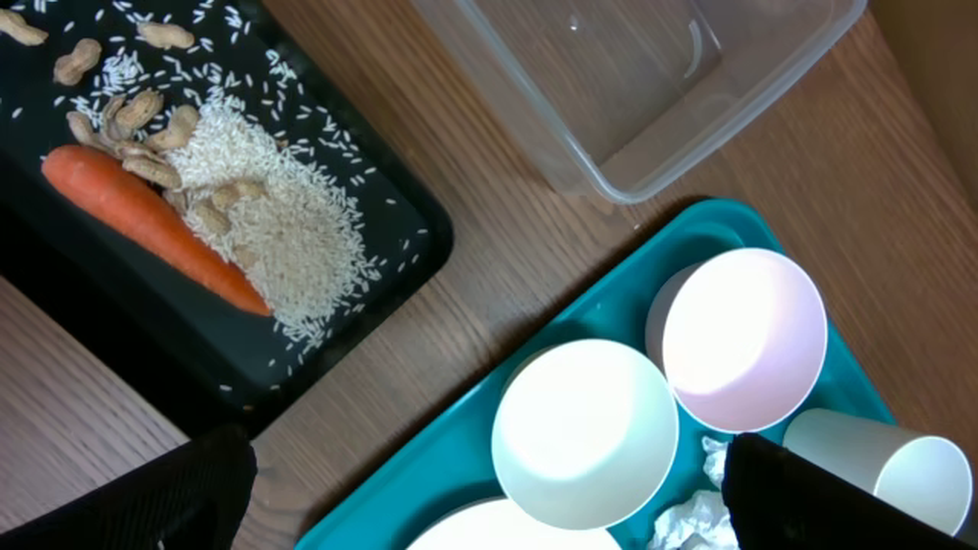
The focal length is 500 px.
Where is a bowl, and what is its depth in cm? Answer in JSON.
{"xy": [586, 427], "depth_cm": 33.7}
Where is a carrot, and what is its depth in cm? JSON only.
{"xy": [107, 191], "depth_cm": 25.9}
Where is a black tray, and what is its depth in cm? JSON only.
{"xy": [181, 344], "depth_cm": 29.6}
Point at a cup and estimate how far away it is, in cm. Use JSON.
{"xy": [905, 465], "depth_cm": 31.9}
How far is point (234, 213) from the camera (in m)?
0.283
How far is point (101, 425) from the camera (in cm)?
29.4
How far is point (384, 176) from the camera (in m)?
0.310
